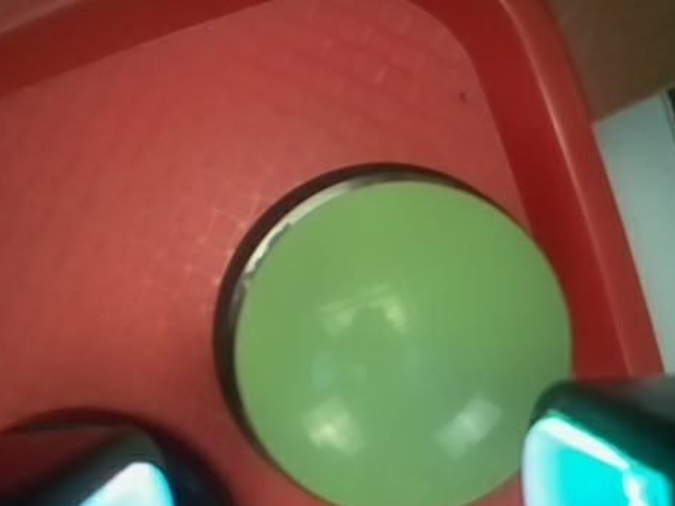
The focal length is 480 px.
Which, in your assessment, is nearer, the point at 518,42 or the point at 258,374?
the point at 258,374

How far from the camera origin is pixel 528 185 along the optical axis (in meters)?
0.127

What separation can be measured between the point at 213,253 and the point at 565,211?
91mm

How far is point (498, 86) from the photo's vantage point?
0.126 m

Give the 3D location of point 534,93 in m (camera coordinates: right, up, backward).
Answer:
(0.049, 0.040, -0.119)

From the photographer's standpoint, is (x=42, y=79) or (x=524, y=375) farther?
(x=42, y=79)

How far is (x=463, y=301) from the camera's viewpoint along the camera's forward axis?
9.4 centimetres

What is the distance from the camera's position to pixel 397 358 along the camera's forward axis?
0.301 feet

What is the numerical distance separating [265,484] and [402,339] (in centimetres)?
6.5

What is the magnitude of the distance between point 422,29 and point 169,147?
74 millimetres

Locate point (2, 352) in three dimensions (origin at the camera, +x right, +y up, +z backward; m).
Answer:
(-0.088, -0.026, -0.121)

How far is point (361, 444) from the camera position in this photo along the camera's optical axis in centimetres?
9.2

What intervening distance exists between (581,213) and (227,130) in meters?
0.092

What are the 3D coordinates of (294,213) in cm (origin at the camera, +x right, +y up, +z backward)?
(-0.9, 0.8, -10.3)

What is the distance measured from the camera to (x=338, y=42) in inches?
5.07

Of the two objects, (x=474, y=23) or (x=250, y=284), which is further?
(x=474, y=23)

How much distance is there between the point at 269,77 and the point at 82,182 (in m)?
0.055

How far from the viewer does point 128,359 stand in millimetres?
123

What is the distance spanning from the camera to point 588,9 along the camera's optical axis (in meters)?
0.106

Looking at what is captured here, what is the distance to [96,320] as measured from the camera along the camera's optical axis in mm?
123

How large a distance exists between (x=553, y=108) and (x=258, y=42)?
0.252 feet
